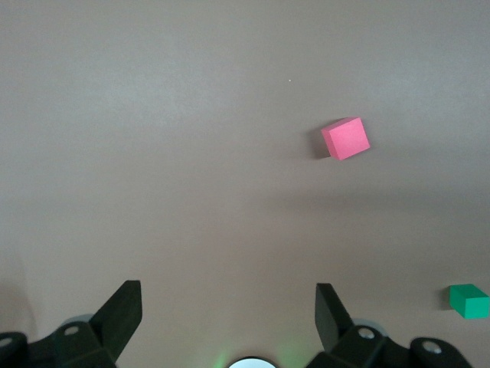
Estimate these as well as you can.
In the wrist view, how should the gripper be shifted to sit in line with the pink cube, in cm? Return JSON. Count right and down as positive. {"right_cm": 18.8, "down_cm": -11.7}
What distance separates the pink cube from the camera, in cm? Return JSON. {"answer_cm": 53.3}
